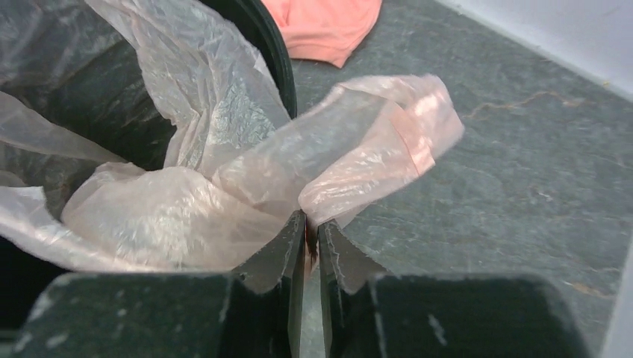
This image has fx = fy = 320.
point 288,170 or point 454,81 nearer camera - Point 288,170
point 500,201 depth (from camera) - 45.1 cm
point 535,135 z-depth - 48.3 cm
point 210,155 camera depth - 16.4 cm
point 154,87 distance from point 113,66 - 12.2 cm
Euclidean distance point 454,81 to point 288,170 - 44.4 cm
